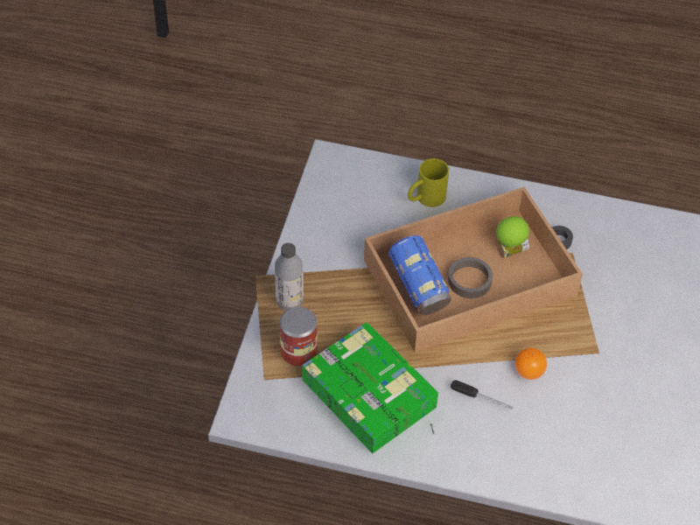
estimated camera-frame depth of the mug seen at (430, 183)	2.95m
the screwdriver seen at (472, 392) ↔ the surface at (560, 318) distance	0.28m
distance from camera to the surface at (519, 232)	2.85m
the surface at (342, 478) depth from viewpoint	3.47m
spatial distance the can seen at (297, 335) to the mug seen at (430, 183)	0.51m
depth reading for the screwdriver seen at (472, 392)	2.69m
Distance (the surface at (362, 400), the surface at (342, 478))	0.89m
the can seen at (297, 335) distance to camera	2.66m
